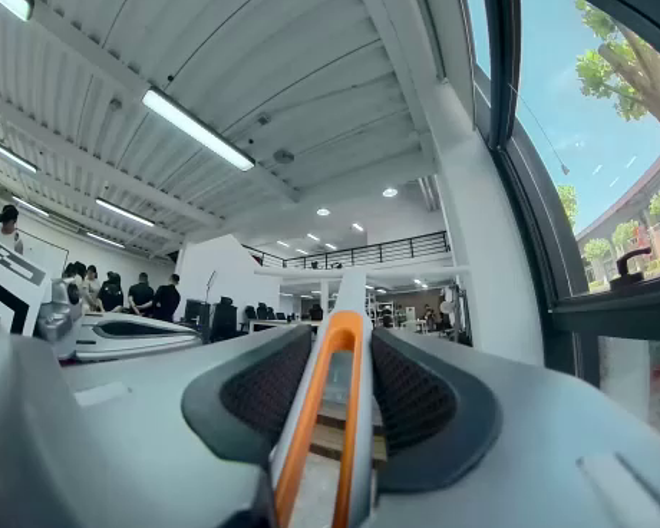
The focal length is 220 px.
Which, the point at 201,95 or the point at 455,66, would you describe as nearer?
the point at 455,66

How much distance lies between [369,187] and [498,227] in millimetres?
1865

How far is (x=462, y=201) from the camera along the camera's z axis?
2.899 ft

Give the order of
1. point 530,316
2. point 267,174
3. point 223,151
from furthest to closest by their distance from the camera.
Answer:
point 267,174 > point 223,151 > point 530,316

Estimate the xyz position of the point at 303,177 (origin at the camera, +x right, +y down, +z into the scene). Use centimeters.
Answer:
(-36.6, -113.9, 270.3)

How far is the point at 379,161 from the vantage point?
2358mm

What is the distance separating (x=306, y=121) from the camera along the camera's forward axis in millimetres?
1797

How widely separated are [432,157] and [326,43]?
155.3cm

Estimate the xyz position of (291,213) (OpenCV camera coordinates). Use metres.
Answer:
(-0.566, -0.736, 3.094)

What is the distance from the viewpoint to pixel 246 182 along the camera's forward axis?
9.171 feet

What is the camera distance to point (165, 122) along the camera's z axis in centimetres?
167.7

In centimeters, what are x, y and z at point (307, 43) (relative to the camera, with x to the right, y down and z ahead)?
(-19.2, -153.6, 105.3)

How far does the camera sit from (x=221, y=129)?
1.846m

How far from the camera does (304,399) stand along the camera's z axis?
0.093 meters

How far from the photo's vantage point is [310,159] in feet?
7.737

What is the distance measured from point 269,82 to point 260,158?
1.033 m

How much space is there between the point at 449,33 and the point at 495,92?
409mm

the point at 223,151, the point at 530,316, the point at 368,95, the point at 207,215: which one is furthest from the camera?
the point at 207,215

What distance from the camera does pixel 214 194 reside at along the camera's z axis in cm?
308.8

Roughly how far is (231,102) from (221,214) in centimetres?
253.7

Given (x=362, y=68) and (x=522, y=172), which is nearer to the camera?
(x=522, y=172)

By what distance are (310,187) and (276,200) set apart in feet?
2.045

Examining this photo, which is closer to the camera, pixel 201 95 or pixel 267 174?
pixel 201 95
